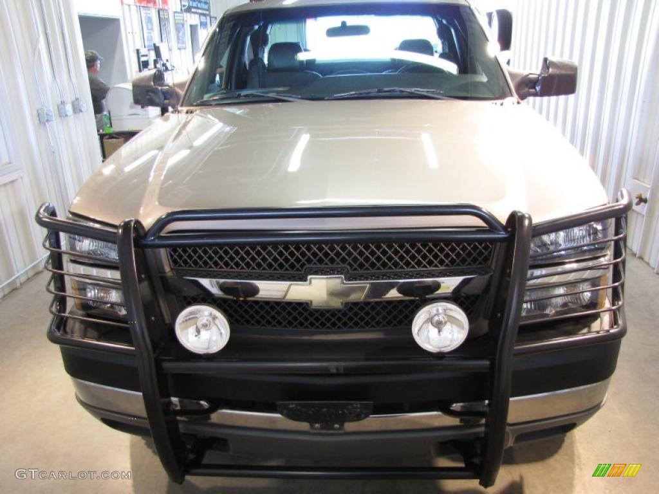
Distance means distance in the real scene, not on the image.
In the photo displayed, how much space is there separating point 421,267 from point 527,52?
7.49 m

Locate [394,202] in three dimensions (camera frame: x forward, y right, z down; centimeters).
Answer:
(155, 19, -13)

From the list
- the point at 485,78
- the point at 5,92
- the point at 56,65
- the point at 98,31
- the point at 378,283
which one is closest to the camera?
the point at 378,283

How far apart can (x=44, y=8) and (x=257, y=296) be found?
420cm

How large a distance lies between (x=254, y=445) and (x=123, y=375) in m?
0.45

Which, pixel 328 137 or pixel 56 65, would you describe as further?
pixel 56 65

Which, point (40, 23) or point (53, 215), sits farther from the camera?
point (40, 23)

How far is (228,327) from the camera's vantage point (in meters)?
1.48

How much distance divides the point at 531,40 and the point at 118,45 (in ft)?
20.3

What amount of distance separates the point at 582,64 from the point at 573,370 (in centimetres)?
487

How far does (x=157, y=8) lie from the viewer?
31.7ft

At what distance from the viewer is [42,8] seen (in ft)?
14.6

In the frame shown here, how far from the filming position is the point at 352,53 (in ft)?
9.58

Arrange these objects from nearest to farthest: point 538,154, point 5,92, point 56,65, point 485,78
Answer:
point 538,154 < point 485,78 < point 5,92 < point 56,65

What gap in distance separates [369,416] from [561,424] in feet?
2.07

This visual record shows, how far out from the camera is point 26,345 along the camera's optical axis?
10.6ft

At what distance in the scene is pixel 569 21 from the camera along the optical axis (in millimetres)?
5953

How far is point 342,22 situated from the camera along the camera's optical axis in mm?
2947

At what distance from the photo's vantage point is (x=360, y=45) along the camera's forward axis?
2.92m

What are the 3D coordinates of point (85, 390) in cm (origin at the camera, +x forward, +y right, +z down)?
(175, -79, 47)

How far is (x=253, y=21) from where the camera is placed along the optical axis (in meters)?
3.17

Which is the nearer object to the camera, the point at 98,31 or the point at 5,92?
the point at 5,92

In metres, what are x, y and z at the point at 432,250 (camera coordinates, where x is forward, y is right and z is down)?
(1.54, 0.30, 0.01)
